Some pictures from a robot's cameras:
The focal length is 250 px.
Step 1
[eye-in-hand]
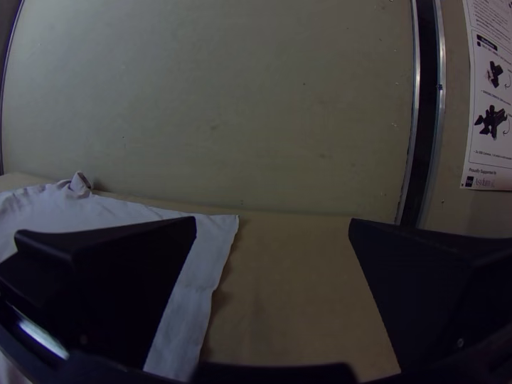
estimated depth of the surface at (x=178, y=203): 22.4 inches
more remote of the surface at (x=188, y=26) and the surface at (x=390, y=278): the surface at (x=188, y=26)
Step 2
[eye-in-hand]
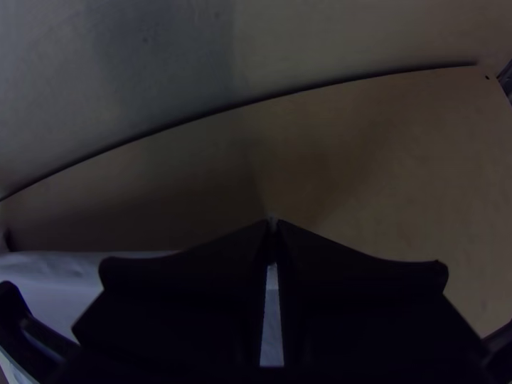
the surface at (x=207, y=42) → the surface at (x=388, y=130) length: 6.4 inches
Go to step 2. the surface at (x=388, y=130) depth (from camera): 7.1 inches
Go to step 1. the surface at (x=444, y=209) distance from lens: 22.4 inches
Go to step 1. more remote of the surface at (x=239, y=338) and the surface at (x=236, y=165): the surface at (x=236, y=165)
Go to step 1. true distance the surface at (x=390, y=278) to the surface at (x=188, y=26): 25.1 inches
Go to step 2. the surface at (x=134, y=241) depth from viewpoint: 7.9 inches
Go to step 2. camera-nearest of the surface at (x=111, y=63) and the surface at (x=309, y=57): the surface at (x=111, y=63)
